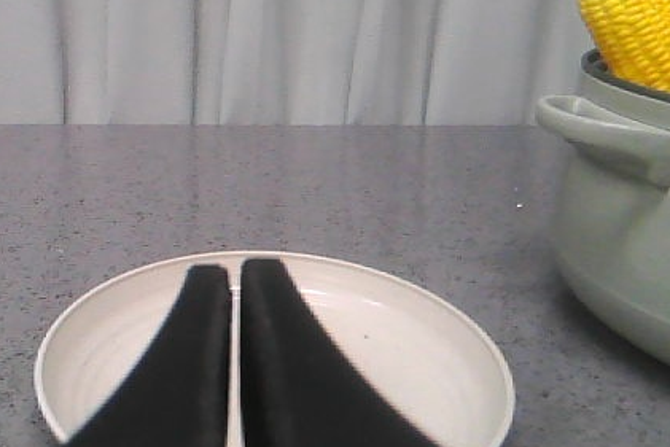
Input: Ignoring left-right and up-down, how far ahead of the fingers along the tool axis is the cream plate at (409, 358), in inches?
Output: 7.6 in
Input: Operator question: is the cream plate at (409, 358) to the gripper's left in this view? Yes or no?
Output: No
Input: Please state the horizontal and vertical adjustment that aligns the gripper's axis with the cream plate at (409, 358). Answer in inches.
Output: Right 3.2 in, down 6.5 in
